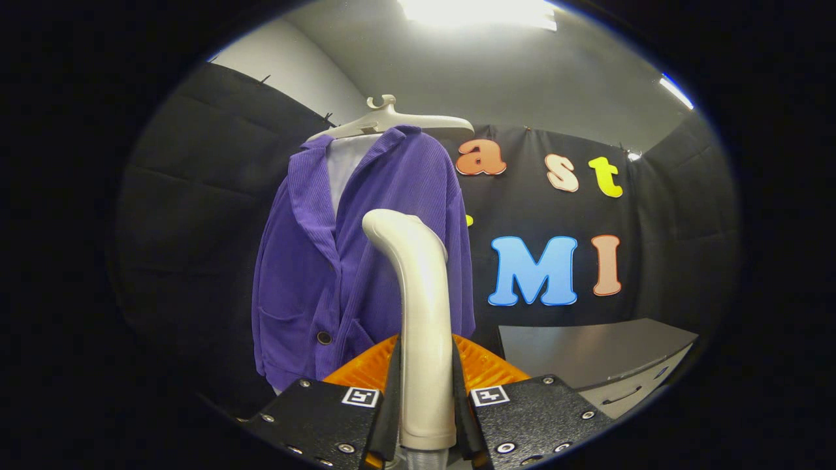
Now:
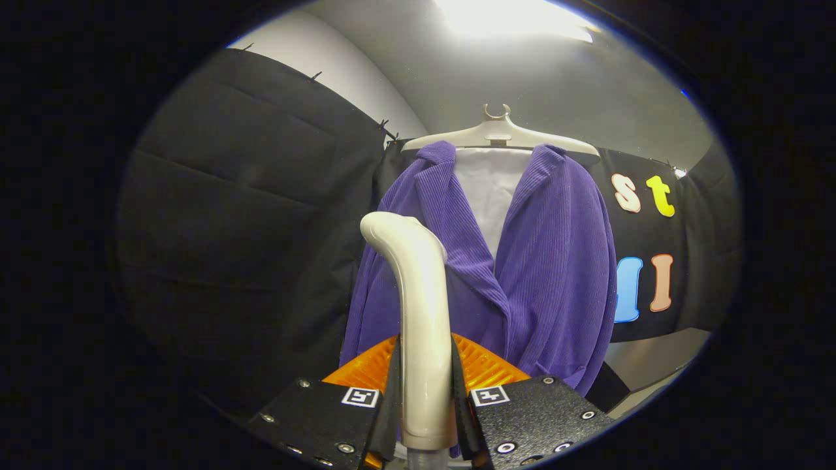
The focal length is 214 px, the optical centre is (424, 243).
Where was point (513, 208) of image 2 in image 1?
[347, 184]
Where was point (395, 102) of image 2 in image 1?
[348, 93]
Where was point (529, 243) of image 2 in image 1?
[357, 211]
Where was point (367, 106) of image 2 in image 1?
[314, 102]
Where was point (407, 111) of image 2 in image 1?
[361, 101]
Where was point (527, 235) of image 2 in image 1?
[357, 205]
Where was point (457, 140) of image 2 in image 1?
[339, 132]
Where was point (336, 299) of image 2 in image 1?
hidden
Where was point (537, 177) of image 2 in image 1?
[372, 154]
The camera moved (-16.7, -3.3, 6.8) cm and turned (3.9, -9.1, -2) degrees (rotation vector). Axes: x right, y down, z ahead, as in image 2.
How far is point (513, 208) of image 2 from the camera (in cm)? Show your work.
In image 1: (347, 184)
Lens distortion: too large to triangulate
Depth: about 24.2 cm
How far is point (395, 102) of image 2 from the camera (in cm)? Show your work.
In image 1: (348, 93)
Lens distortion: too large to triangulate
Depth: about 183.5 cm
